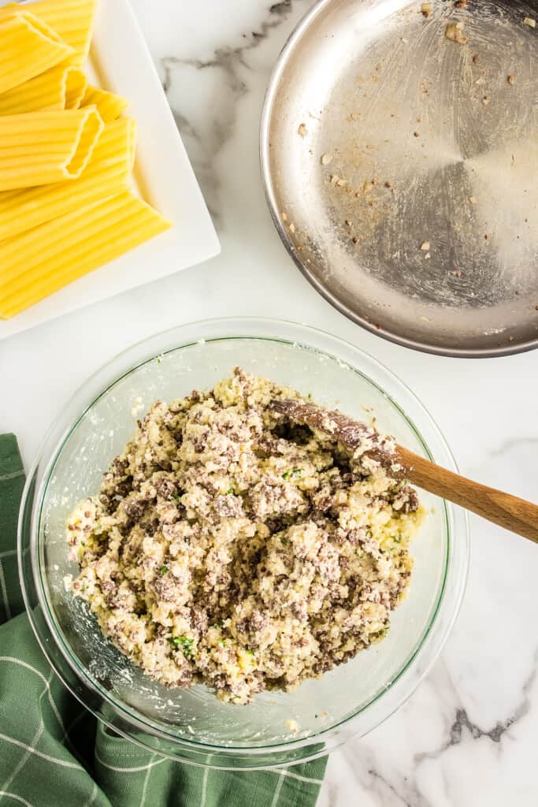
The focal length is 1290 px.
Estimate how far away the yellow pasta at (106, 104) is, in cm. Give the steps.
Edge pixels: (84, 94), (124, 114)
Physical span ≈ 2.5 cm
Span in pixels = sqrt((124 - 84)^2 + (114 - 94)^2) = 45 px
Distance = focal length * physical span / span in pixels = 1290 * 2.5 / 45 = 71.7 cm
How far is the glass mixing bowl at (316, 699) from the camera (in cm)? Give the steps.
Edge pixels: (16, 541), (470, 541)
Physical span ≈ 25.6 cm
Span in pixels = 470 - 16 = 454 px
Distance = focal length * physical span / span in pixels = 1290 * 25.6 / 454 = 72.7 cm
